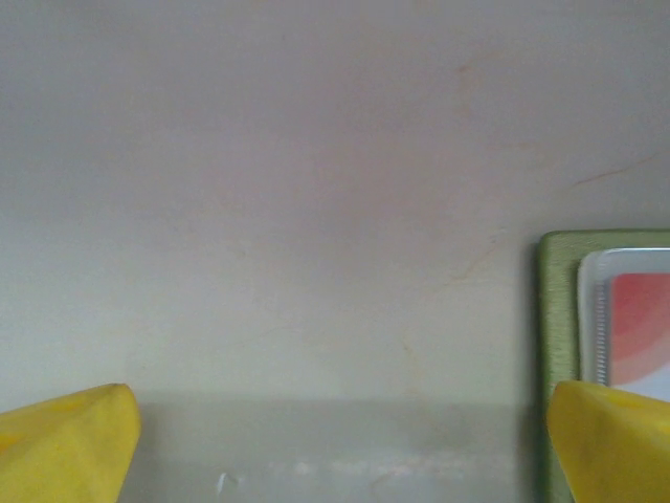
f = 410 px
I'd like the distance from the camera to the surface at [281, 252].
About 112 mm
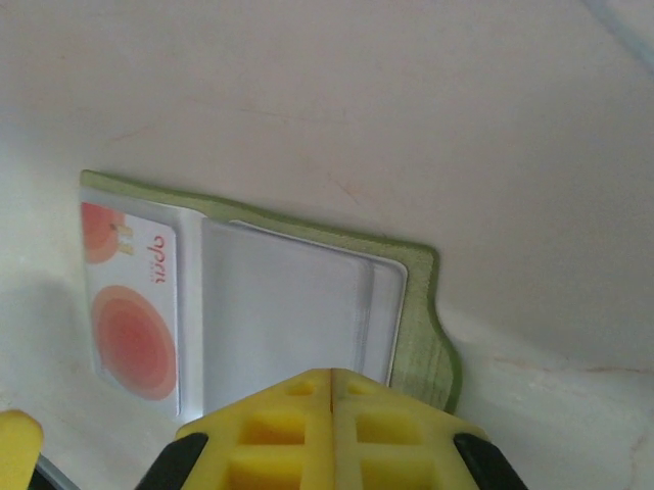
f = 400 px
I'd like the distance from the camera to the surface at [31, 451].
About 116 mm
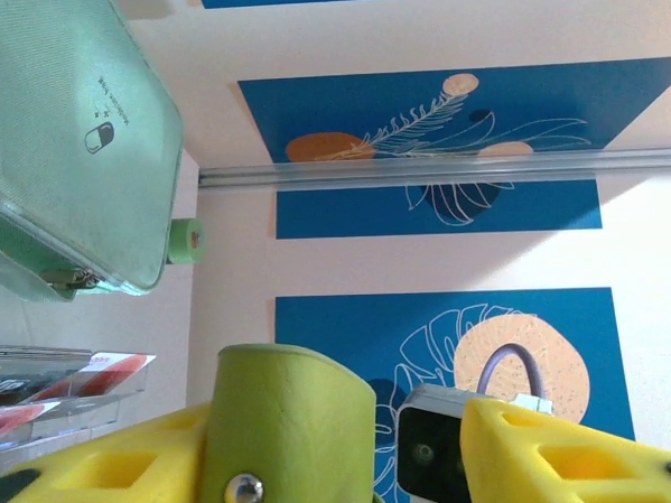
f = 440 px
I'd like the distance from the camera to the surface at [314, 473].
About 68 mm
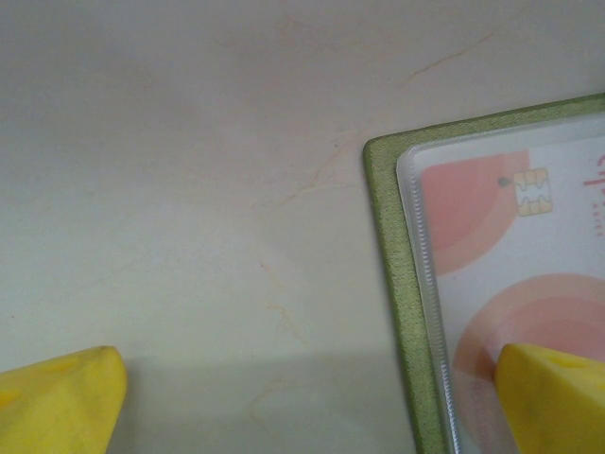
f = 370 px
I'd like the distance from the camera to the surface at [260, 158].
About 106 mm
